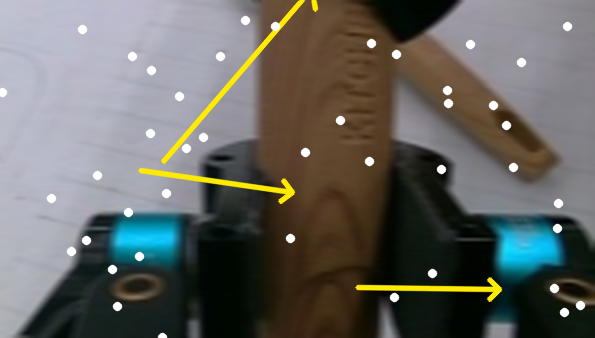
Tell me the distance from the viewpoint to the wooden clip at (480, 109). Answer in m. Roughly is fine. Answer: 0.25m
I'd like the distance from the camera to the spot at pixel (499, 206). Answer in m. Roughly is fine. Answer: 0.24m
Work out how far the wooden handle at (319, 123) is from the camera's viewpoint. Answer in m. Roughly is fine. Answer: 0.08m
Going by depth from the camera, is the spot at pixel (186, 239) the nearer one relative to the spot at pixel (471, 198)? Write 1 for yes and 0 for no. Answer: 1
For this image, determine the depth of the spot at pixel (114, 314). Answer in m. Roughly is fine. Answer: 0.06m
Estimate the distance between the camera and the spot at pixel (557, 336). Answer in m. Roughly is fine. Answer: 0.06m
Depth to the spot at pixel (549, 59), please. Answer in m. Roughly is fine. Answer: 0.28m
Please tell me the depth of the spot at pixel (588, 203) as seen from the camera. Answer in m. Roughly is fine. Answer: 0.24m
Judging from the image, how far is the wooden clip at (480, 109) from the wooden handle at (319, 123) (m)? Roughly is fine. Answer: 0.18m
